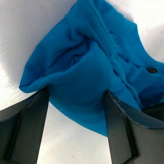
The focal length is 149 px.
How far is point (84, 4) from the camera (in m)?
0.12
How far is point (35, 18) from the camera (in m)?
0.12
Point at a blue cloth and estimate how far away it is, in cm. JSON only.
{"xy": [86, 69], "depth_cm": 13.2}
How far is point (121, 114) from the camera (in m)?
0.08
